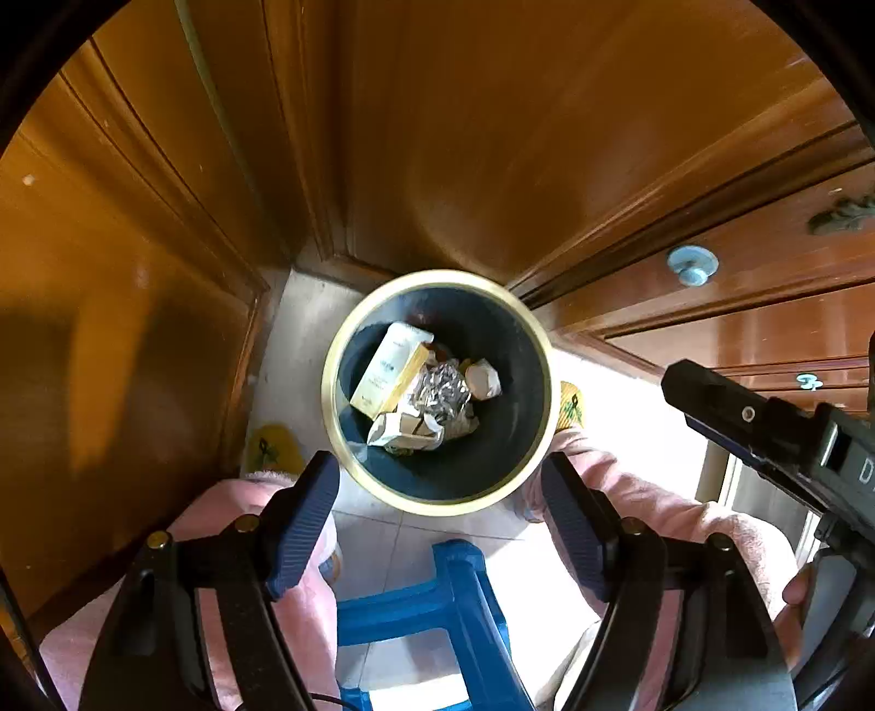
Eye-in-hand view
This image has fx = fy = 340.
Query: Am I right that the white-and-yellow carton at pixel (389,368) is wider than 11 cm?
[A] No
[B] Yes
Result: [A]
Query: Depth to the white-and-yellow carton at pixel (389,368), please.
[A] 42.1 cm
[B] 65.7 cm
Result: [A]
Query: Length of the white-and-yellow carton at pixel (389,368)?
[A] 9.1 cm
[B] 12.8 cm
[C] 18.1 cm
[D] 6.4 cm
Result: [B]
